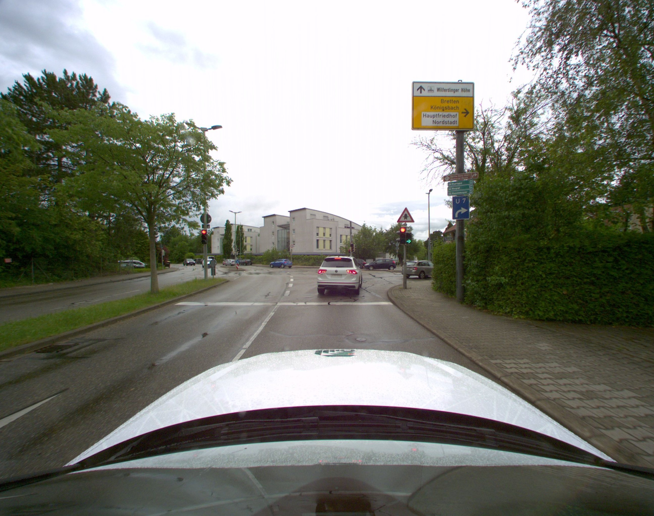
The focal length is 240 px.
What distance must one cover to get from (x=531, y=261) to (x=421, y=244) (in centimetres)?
5803

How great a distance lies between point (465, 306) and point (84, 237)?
75.7 ft

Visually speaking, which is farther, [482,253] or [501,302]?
[482,253]

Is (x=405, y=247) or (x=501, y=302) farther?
(x=405, y=247)

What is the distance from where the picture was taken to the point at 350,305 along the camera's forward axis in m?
7.94

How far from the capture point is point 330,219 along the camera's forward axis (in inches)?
2383

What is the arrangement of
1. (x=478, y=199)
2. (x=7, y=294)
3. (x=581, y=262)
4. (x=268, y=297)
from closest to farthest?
(x=581, y=262) < (x=478, y=199) < (x=268, y=297) < (x=7, y=294)

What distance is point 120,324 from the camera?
563 cm

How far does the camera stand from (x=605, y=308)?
503cm

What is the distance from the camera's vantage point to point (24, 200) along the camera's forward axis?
1415 cm

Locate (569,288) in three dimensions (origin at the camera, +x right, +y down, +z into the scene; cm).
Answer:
(512, 68, 526)

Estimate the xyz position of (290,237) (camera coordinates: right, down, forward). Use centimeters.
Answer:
(-1011, -450, 5972)

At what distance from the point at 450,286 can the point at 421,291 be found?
4.63 feet

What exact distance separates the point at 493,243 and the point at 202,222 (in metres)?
13.9

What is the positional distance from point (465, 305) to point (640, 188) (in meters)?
4.28

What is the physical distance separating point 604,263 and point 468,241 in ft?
8.75

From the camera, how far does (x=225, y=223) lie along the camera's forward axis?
7519cm

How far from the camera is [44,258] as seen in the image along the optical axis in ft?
50.0

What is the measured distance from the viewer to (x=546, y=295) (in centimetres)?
542

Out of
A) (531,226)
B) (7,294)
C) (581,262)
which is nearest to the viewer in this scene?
(581,262)

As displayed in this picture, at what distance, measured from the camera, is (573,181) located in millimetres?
5383

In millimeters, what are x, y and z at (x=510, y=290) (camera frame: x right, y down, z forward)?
(4299, 808, 5889)
